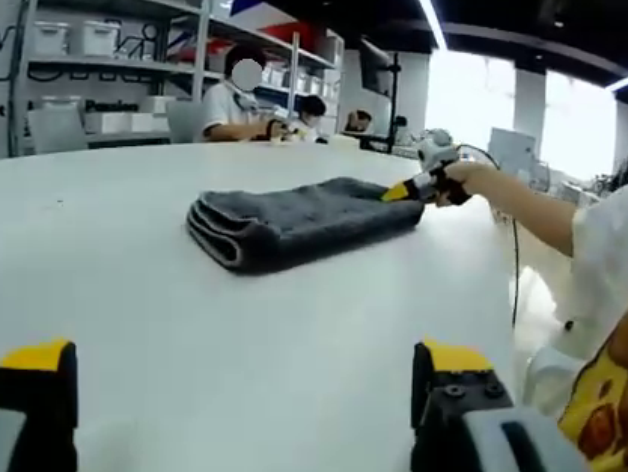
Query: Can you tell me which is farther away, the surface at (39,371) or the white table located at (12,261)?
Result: That's the white table located at (12,261).
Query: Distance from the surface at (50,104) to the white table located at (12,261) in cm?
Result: Roughly 211 cm in a straight line.
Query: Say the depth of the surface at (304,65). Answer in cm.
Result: That's 459 cm.
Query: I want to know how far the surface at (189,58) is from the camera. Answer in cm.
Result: Around 273 cm.
